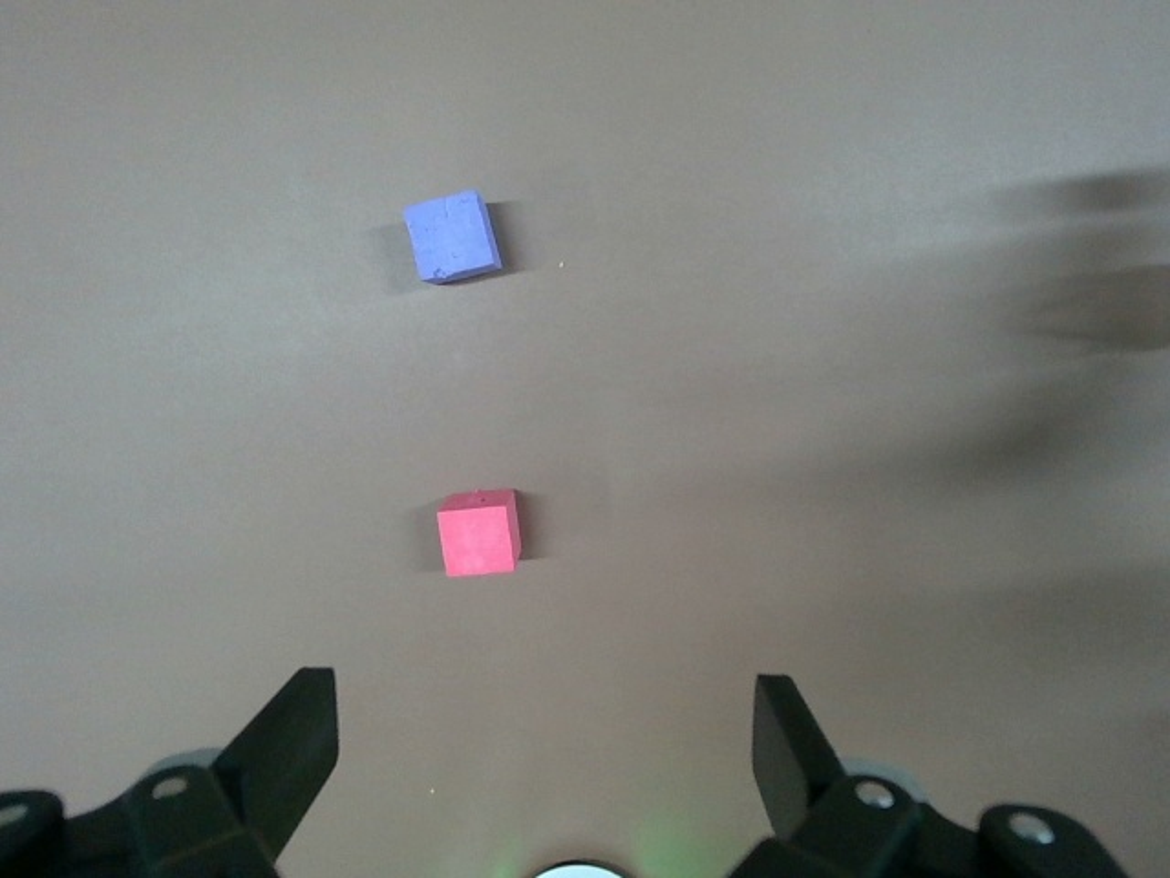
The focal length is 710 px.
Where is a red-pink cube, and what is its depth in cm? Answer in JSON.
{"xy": [479, 536], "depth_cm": 60.8}
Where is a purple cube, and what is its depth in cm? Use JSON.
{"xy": [454, 236], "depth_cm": 56.5}
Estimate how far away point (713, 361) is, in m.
0.640
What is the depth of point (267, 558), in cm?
67.3
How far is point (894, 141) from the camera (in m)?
0.607
